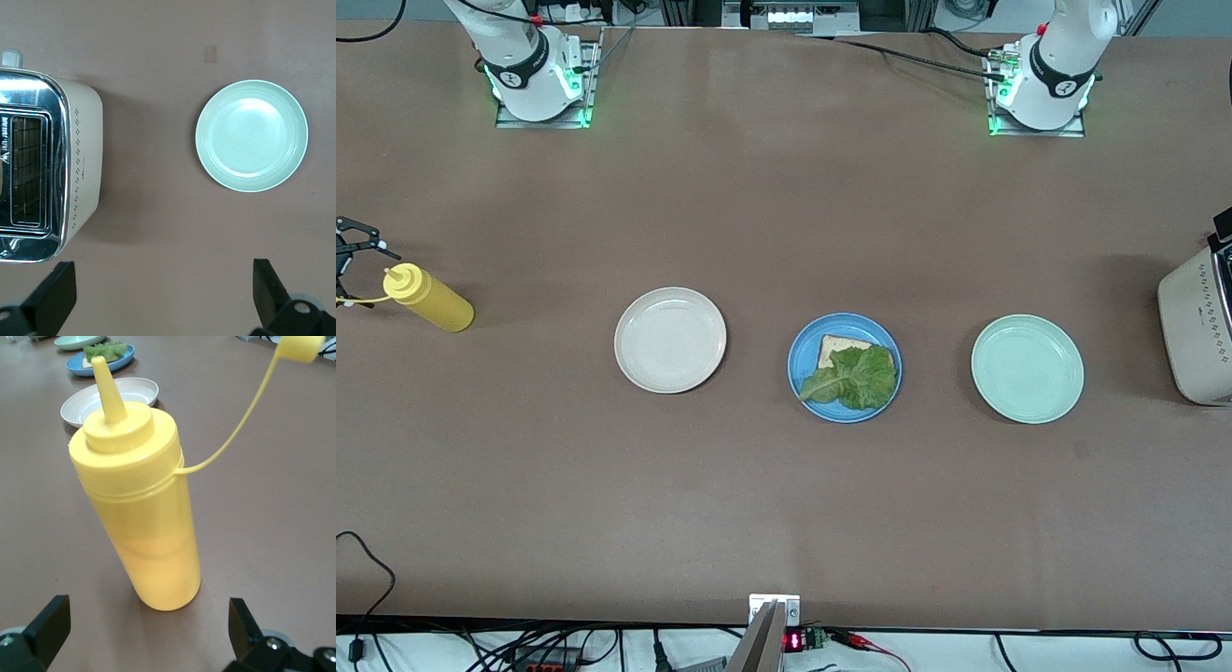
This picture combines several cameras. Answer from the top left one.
measured fingertip distance to the toaster located at (83,151): 11.6 inches.
